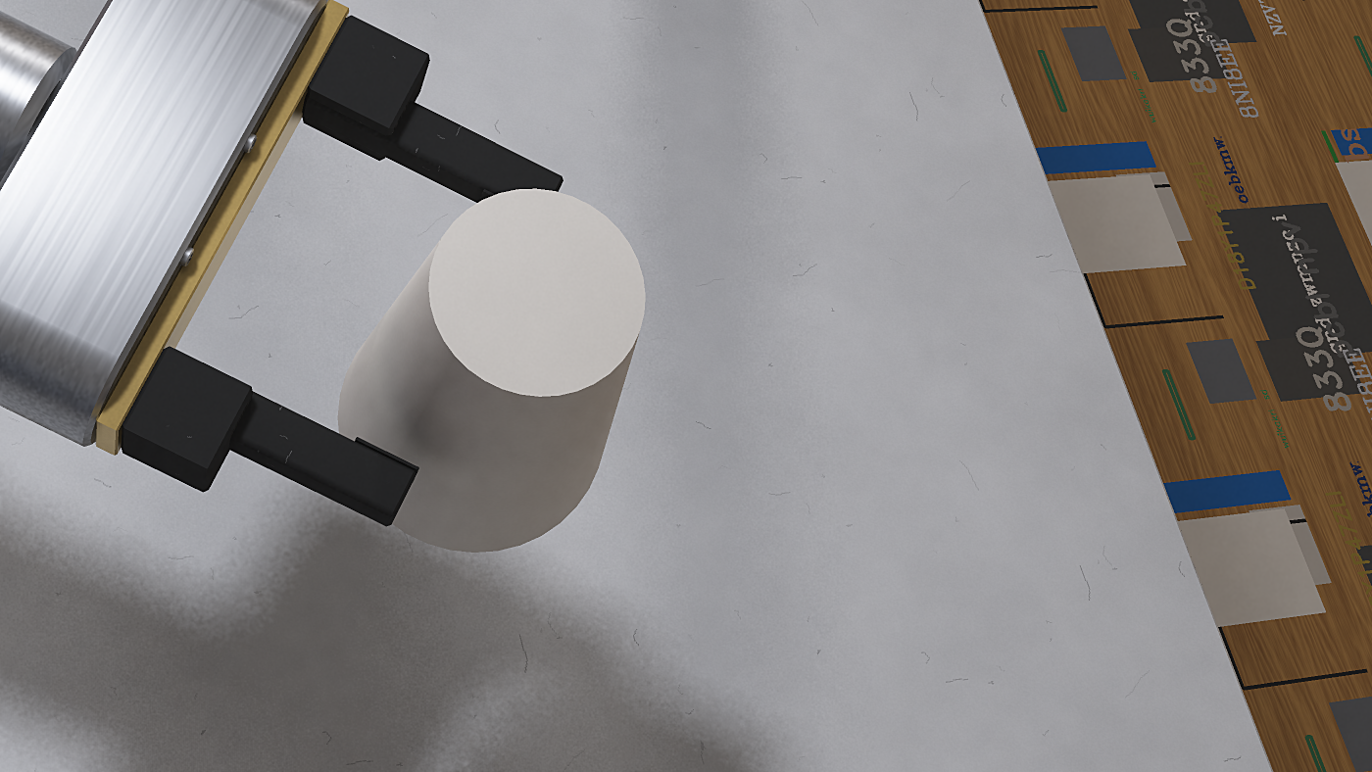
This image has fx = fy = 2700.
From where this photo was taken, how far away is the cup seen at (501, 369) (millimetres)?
approx. 627 mm

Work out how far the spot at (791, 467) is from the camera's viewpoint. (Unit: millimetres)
approx. 971 mm

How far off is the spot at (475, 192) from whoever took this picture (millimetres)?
approx. 697 mm

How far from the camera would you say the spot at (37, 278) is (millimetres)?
approx. 648 mm

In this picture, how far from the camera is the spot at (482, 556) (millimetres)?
approx. 918 mm

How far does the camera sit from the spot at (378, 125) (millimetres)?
approx. 688 mm

